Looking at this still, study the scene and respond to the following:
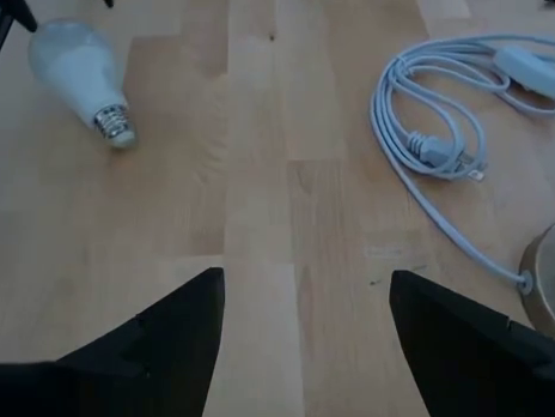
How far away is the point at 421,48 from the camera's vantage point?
0.313 meters

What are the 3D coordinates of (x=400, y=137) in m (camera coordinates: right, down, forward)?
(0.086, -0.050, 0.275)

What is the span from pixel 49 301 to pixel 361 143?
0.745ft

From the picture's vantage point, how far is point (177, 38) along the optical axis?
34.1 centimetres

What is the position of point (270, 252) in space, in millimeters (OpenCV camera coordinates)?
(-4, 27, 239)

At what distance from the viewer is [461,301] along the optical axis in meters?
0.081

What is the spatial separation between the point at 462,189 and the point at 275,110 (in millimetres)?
143

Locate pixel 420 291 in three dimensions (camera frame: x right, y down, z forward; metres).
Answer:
(0.032, 0.019, 0.087)

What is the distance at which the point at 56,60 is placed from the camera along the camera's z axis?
0.267 m

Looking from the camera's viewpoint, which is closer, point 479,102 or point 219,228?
point 219,228

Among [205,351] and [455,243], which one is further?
[455,243]

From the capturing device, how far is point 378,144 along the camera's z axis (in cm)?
27.9

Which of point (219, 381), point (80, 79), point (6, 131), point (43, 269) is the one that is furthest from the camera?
point (6, 131)

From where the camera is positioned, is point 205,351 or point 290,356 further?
point 290,356

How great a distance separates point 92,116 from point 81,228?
7.8 cm

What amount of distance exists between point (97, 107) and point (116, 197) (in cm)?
6.4

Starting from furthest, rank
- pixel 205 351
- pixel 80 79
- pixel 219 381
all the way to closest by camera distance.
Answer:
pixel 80 79 → pixel 219 381 → pixel 205 351

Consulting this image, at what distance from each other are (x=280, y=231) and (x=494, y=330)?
181mm

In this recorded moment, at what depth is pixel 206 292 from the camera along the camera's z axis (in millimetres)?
85

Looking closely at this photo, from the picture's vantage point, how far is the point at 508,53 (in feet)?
0.968

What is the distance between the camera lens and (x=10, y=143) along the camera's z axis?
28.9 centimetres

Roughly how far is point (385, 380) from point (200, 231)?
0.137 m

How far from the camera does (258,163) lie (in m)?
0.273
